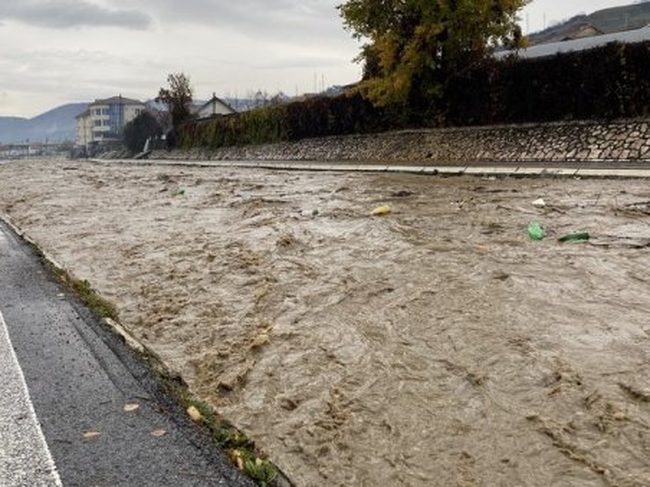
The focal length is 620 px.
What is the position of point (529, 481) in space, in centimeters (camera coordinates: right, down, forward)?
(98, 114, 300)

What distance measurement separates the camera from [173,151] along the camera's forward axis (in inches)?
2316

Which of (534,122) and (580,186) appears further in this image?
(534,122)

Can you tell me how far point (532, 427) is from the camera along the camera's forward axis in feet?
11.5

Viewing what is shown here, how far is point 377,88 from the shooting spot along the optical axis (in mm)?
25552

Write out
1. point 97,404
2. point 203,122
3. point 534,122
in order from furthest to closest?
point 203,122, point 534,122, point 97,404

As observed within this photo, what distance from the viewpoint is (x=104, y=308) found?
19.1ft

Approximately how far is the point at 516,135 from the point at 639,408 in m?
19.1

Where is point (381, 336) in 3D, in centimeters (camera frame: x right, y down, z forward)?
(46, 77, 508)

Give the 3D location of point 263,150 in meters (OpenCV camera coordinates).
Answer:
(-3.94, -6.02, 39.60)

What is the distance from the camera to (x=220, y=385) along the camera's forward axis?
14.1 ft

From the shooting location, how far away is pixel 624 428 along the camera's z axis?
11.2 ft

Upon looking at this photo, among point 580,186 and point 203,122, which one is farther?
point 203,122

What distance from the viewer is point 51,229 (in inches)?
470

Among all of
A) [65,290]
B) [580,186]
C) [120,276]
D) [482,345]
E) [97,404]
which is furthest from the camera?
[580,186]

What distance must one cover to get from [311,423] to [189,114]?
201 ft

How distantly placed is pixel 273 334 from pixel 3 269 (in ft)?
13.2

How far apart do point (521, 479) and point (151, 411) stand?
200 cm

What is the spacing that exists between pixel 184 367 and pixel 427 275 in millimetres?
3144

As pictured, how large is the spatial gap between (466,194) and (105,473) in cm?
1161

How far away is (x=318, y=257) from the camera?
8143 mm

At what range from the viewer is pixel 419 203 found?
12635mm
